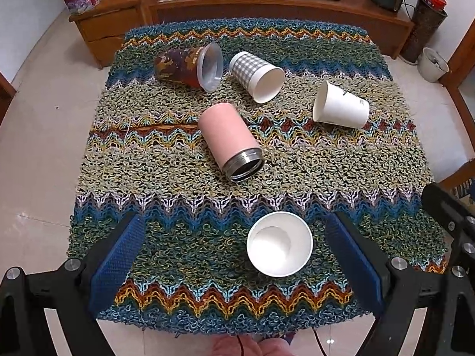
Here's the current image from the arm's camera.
(1) Is the checked paper cup @ x=256, y=77 to the left or right of the plain white cup @ x=340, y=109 in the image?
Solution: Left.
(2) In this image, would the plain white cup @ x=340, y=109 be right or left of the pink steel-lined flask @ x=231, y=141?
Solution: Right.
(3) Which direction, right or left, gets the patterned tumbler @ x=190, y=66 over to the plain white cup @ x=340, y=109?
Solution: Right.
